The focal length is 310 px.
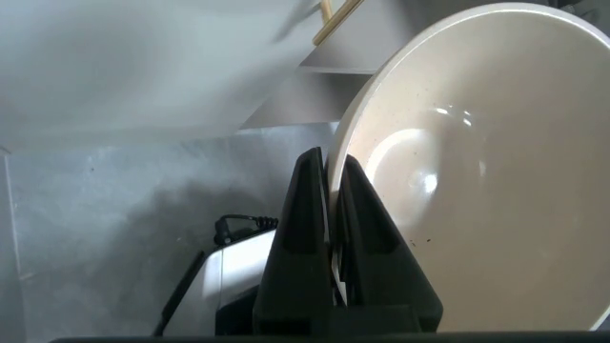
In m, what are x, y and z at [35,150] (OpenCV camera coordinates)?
(-0.479, -0.046, 0.546)

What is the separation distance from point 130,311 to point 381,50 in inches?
30.72

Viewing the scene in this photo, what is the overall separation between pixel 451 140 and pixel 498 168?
29mm

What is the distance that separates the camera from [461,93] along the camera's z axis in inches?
5.92

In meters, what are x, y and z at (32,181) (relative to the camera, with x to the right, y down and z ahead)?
(-0.548, 0.012, 0.617)

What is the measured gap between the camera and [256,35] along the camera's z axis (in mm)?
318

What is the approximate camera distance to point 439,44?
0.397 feet

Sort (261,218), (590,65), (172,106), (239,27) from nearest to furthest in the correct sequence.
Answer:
(590,65), (239,27), (172,106), (261,218)

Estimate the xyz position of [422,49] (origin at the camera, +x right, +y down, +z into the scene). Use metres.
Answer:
(0.046, -0.049, 0.119)

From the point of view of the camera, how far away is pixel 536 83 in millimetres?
137

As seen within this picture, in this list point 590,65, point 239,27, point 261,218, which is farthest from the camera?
point 261,218

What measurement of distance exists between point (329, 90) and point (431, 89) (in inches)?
28.99

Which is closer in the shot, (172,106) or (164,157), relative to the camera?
(172,106)

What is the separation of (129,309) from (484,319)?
76.9 cm

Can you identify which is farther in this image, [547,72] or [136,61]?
[136,61]

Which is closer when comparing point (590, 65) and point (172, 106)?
point (590, 65)

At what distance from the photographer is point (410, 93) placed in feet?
0.472

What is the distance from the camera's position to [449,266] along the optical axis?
16.5 centimetres

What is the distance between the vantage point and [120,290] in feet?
2.261

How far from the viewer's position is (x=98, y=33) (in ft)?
0.839

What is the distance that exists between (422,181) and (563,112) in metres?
0.069

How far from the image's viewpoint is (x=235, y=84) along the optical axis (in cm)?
43.5

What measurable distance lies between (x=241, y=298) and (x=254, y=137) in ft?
1.472
